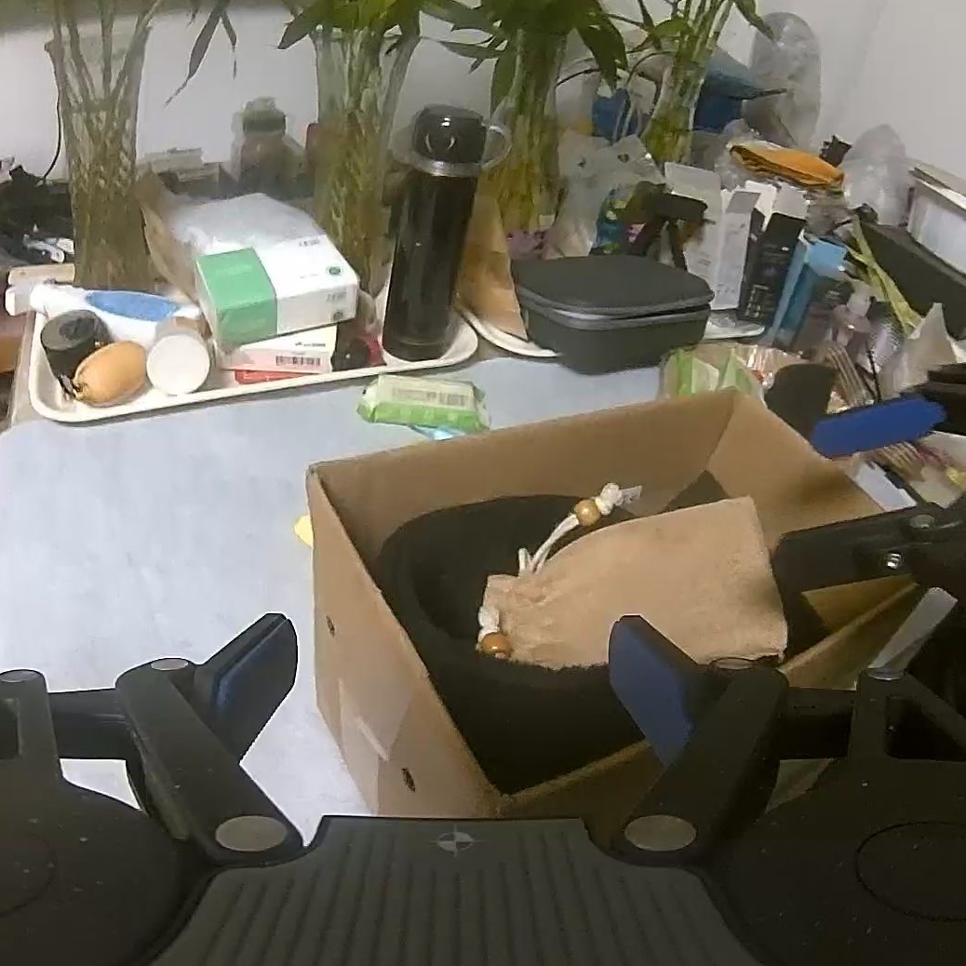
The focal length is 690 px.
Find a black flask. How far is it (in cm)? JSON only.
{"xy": [447, 157], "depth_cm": 54.0}
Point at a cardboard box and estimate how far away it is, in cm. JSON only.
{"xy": [410, 762], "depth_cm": 22.6}
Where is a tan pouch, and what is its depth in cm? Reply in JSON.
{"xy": [690, 570], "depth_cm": 28.6}
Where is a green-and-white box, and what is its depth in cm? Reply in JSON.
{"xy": [297, 284], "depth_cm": 57.4}
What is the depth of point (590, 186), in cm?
84.4
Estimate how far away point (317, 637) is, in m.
0.314
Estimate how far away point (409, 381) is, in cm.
60.7
